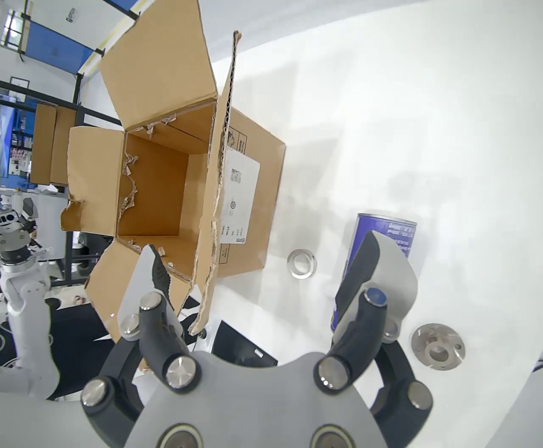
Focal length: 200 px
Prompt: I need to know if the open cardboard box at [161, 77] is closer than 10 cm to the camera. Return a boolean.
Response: false

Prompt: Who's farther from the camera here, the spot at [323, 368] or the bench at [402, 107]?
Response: the bench at [402, 107]

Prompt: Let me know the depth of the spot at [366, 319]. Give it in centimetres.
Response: 6.8 cm

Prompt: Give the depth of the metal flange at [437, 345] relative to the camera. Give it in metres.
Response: 0.234 m

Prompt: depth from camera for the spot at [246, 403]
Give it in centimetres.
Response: 5.4 cm

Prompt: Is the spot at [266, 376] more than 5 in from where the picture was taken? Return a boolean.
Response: false

